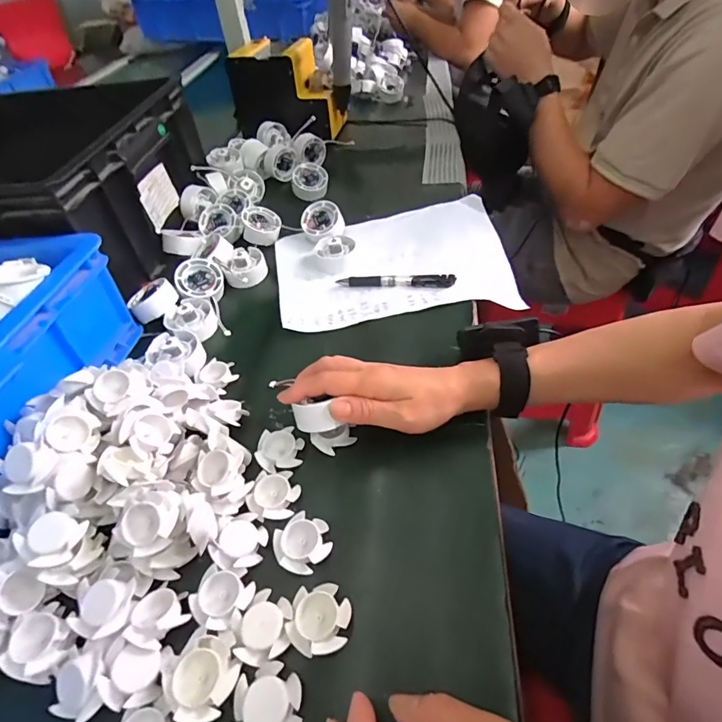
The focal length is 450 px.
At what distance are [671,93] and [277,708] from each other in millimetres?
769

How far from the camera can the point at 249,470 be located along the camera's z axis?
1.208ft

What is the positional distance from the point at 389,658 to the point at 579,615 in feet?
0.852

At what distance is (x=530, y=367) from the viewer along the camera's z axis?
363 mm

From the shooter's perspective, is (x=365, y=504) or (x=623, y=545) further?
(x=623, y=545)

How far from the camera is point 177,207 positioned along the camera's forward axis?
2.076 feet

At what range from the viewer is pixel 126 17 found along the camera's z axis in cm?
174.0

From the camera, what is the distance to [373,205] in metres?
0.808

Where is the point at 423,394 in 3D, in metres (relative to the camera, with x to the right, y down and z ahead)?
(0.049, 0.026, 0.348)

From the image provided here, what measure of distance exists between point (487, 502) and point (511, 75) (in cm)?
67.4

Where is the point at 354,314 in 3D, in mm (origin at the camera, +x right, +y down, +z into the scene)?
(-7, -52, 500)

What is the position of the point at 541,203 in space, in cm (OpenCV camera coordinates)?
(32.9, -28.8, 81.4)

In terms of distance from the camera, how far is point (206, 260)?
544 mm

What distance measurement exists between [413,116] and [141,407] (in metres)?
0.793

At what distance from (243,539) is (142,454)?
9.8 cm

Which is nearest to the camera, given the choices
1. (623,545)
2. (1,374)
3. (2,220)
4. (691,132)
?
(1,374)

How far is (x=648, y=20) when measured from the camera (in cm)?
61.7

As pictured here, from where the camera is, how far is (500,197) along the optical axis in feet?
2.697

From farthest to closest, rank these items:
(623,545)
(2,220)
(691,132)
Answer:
(691,132), (623,545), (2,220)

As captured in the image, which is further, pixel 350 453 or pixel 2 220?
pixel 2 220

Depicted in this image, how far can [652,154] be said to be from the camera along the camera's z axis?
0.611 m

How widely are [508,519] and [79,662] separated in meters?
0.424
